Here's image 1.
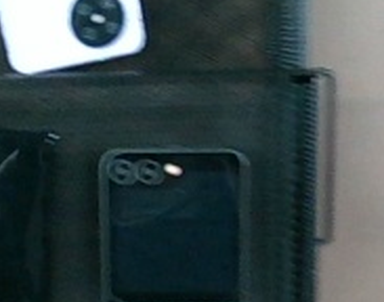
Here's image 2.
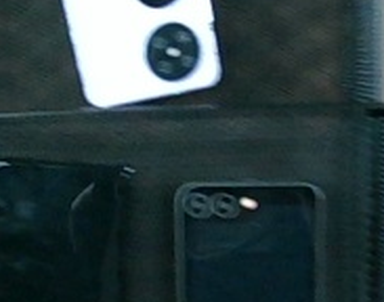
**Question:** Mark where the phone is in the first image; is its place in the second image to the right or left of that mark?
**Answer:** Right

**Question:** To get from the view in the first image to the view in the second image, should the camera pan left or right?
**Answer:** Left

